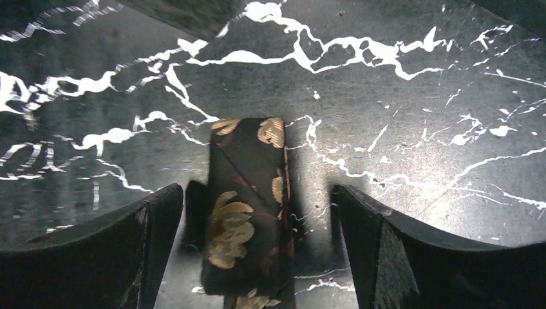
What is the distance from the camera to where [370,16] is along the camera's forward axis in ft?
0.51

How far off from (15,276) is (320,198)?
0.13 metres

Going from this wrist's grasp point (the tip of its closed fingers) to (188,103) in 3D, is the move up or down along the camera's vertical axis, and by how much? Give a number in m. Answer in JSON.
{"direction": "up", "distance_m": 0.049}

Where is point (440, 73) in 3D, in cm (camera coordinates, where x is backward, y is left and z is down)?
(-15.3, -9.2, -4.7)

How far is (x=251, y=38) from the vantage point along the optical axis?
0.525ft

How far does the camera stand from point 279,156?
0.417 ft

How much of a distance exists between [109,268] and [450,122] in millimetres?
170

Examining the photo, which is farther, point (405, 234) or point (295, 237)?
point (295, 237)

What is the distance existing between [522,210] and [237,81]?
0.17 m

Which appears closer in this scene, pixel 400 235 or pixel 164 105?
pixel 400 235

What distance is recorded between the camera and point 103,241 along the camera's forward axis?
0.08 m

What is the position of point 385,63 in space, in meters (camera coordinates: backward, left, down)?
(-0.155, -0.063, -0.053)

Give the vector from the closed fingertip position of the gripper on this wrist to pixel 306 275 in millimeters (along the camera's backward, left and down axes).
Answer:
(-6, -26, 48)

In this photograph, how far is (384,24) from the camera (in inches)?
6.13

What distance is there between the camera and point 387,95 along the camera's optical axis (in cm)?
15.5

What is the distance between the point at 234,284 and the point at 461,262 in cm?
9.2

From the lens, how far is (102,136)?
164mm

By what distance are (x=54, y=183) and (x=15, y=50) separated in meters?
0.09

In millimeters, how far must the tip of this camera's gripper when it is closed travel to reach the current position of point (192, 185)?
40

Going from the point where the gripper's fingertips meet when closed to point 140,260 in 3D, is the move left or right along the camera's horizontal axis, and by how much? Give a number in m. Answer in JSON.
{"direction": "left", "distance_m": 0.041}

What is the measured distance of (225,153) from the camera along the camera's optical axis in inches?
4.93

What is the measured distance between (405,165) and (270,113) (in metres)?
0.08

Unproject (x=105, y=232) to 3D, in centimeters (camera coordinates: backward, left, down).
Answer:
(-8.2, 5.0, 2.2)

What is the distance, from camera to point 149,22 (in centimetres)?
16.4
